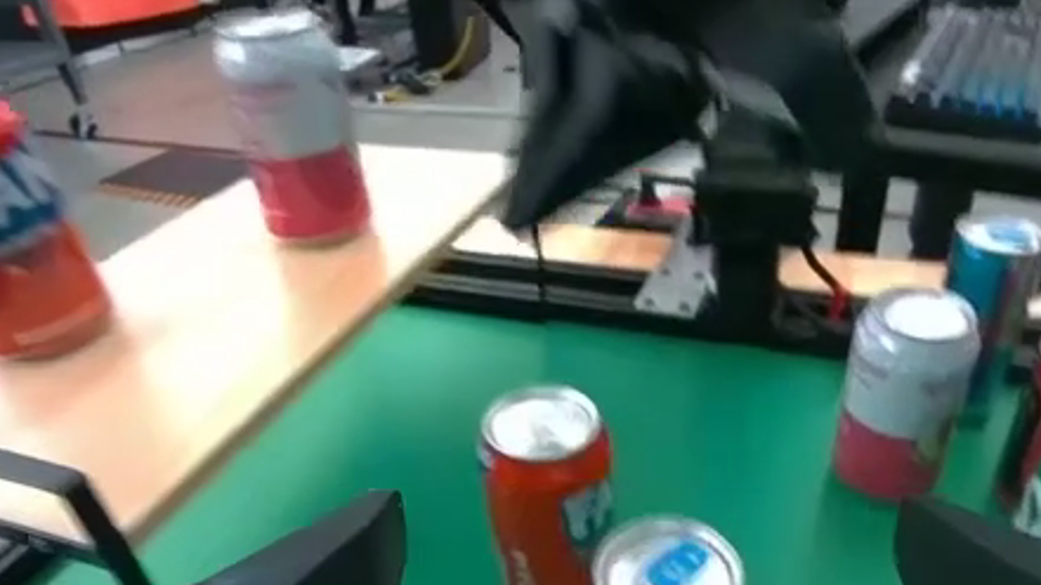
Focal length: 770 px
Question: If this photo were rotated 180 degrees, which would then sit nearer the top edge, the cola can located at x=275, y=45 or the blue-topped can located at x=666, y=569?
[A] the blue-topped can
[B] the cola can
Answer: A

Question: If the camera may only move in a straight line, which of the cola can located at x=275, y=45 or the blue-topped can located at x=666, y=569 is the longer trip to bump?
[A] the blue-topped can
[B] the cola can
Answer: B

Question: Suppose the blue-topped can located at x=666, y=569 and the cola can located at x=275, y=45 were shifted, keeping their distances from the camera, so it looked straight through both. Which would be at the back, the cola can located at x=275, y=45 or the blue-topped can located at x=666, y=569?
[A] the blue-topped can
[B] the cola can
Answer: B

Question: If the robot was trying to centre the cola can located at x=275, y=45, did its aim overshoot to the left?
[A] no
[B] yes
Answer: A

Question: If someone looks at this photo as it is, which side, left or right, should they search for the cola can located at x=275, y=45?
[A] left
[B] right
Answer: A

